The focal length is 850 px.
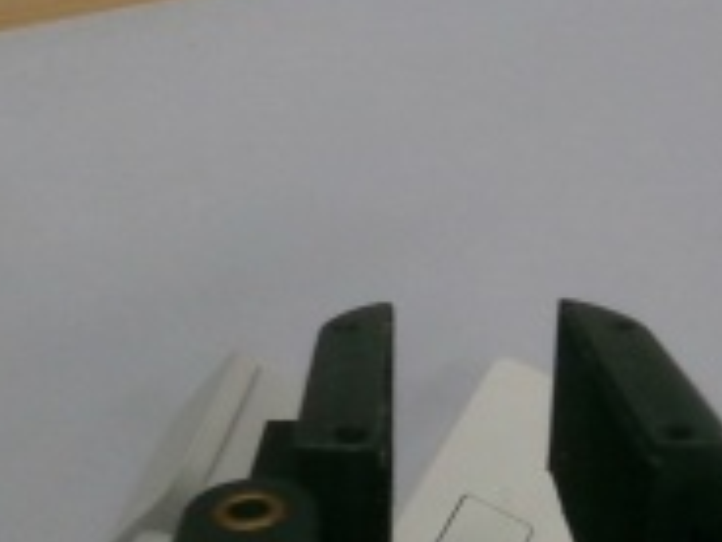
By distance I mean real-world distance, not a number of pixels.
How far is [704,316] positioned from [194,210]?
138 millimetres

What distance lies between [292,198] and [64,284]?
0.212 ft

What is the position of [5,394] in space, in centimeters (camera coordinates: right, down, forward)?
(-7.9, 2.8, 19.1)

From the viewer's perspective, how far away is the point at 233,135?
0.256 metres

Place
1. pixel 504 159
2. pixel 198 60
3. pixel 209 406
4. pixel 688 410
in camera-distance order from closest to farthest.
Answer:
pixel 688 410, pixel 209 406, pixel 504 159, pixel 198 60

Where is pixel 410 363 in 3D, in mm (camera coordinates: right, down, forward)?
(12, 22, 203)

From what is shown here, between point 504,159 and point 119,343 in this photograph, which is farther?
point 504,159

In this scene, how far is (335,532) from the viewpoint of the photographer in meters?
0.077

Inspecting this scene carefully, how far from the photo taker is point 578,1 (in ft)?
1.061

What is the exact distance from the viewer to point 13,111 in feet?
0.842

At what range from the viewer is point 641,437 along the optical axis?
7.7cm

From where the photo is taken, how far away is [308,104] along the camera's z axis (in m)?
0.269

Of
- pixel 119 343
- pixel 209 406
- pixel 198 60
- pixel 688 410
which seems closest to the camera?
pixel 688 410

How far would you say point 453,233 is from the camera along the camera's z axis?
0.769ft

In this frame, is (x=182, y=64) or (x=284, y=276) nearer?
(x=284, y=276)

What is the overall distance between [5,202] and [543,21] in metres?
0.193

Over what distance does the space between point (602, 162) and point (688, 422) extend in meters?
0.191

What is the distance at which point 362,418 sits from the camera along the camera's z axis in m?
0.080

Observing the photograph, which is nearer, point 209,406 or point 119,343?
point 209,406

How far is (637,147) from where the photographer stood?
26.6 centimetres

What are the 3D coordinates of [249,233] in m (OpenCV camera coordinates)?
(-0.030, -0.010, 0.229)

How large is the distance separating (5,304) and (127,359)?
3.5 cm

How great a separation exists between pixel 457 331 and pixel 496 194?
2.11 inches
